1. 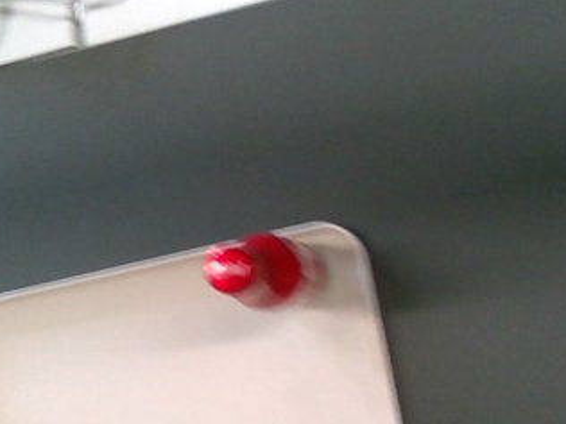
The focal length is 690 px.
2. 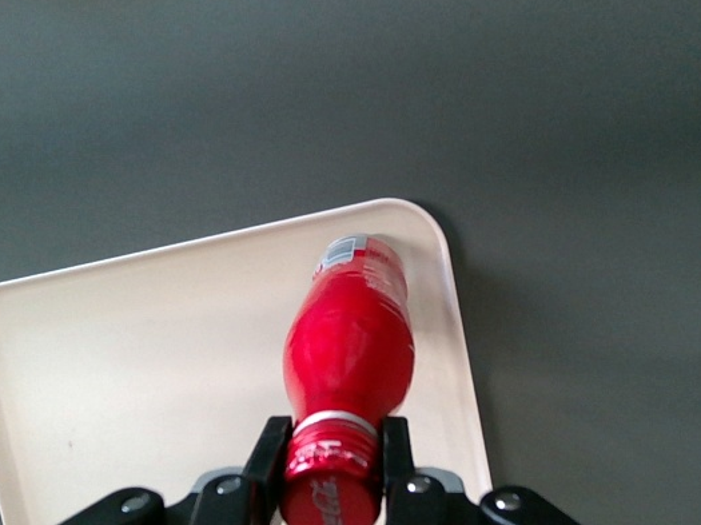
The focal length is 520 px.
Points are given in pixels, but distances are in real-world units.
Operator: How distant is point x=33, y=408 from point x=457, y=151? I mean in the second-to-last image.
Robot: Roughly 41.5 centimeters
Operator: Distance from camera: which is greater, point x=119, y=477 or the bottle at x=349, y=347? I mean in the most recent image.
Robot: Point x=119, y=477
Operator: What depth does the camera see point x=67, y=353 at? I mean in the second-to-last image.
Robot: Roughly 58.3 centimeters
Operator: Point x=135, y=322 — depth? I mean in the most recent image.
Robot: Roughly 34.6 centimeters
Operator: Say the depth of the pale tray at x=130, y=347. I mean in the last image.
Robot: Roughly 34.8 centimeters
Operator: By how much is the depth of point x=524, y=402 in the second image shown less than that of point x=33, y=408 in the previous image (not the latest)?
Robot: 30.1 centimeters
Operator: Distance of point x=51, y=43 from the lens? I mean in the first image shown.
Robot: Roughly 63.2 centimeters
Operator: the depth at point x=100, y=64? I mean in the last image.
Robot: Roughly 34.1 centimeters
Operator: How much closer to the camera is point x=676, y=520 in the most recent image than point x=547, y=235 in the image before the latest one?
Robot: 25.1 centimeters
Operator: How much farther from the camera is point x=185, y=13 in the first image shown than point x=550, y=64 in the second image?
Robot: 34.0 centimeters
